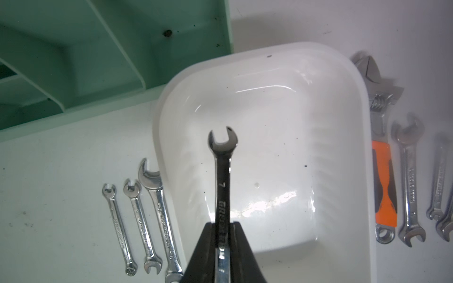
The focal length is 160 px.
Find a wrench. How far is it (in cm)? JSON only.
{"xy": [153, 260], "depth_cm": 21.0}
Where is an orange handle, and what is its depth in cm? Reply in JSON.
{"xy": [384, 179], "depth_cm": 18.0}
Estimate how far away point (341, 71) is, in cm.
12.2
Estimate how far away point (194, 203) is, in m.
0.194
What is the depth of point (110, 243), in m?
0.211
